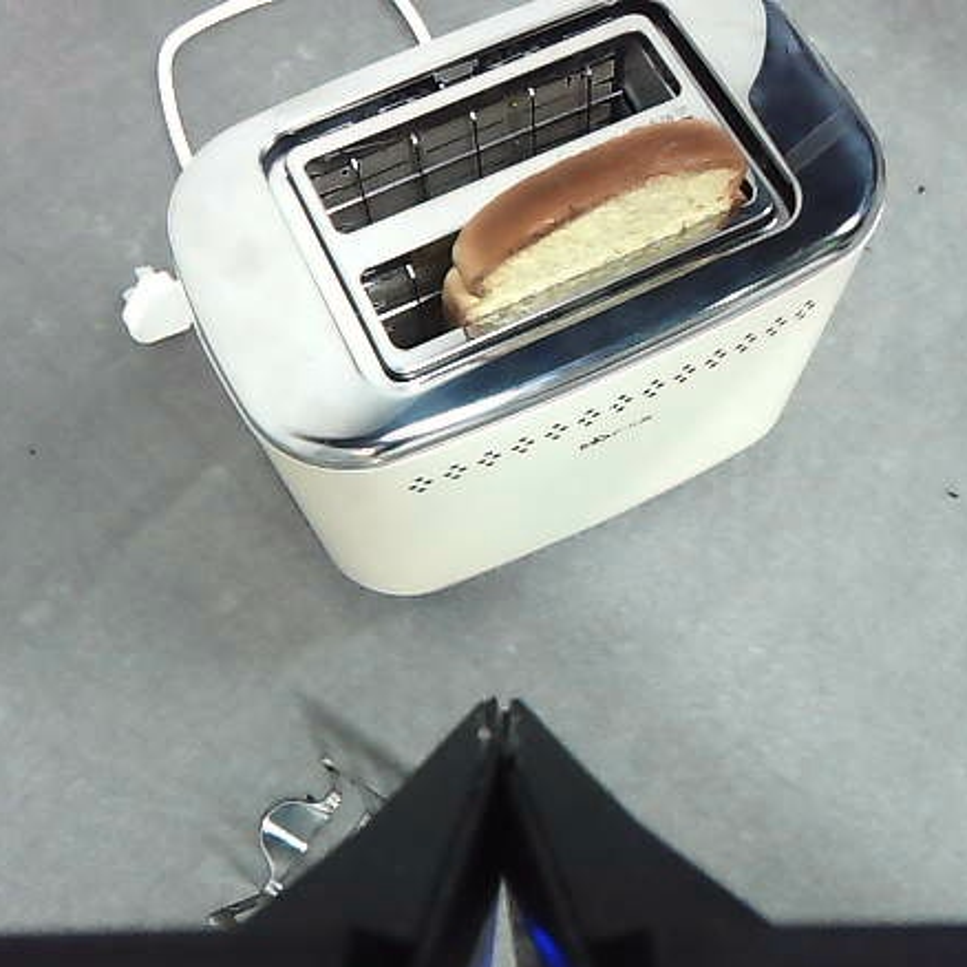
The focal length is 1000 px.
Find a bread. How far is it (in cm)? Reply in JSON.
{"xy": [619, 204], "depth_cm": 31.3}
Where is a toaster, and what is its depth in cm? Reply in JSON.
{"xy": [436, 451], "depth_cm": 33.9}
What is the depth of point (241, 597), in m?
0.500
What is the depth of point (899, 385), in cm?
52.9
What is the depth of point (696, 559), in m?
0.499
